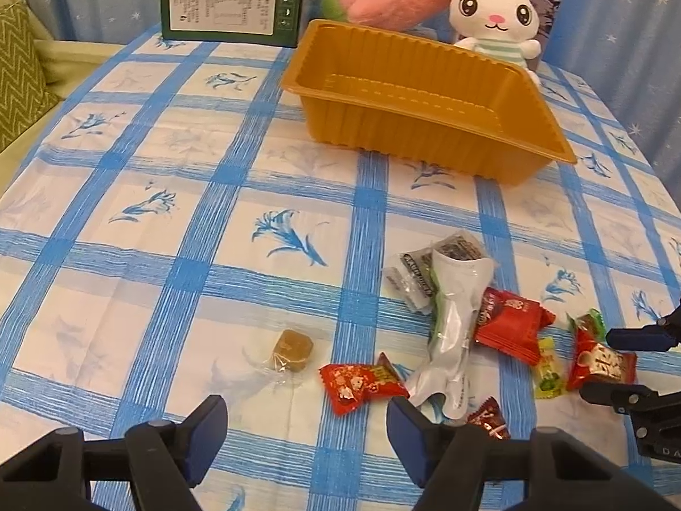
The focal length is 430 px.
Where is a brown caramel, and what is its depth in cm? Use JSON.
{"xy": [293, 348], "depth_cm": 25.5}
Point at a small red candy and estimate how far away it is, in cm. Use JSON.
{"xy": [355, 388], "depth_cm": 23.8}
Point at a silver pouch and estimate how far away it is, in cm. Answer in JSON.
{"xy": [452, 328], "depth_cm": 25.4}
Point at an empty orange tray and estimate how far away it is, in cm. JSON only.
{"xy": [432, 129], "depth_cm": 33.2}
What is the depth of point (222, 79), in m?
0.44
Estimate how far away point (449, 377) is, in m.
0.25
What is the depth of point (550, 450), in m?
0.08
